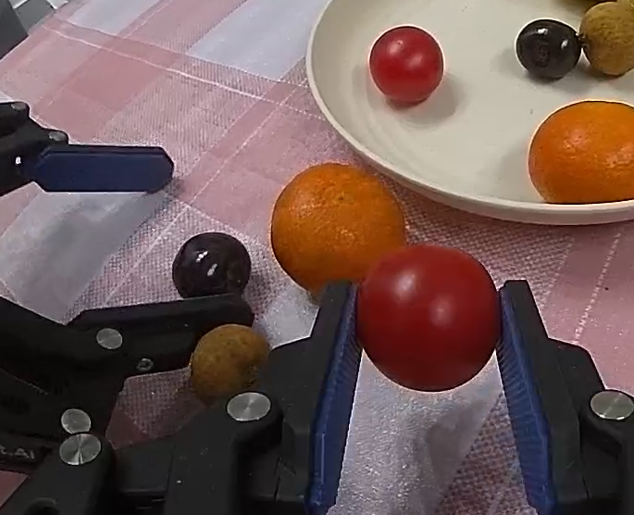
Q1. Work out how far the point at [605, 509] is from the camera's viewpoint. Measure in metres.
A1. about 0.065 m

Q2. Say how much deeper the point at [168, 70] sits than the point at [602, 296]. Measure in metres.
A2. about 0.131 m

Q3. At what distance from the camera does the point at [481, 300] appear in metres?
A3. about 0.108 m

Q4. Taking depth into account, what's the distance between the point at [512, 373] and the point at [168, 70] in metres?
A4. about 0.249 m

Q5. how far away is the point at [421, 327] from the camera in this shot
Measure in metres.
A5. about 0.107 m

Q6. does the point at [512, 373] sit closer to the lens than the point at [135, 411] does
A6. yes

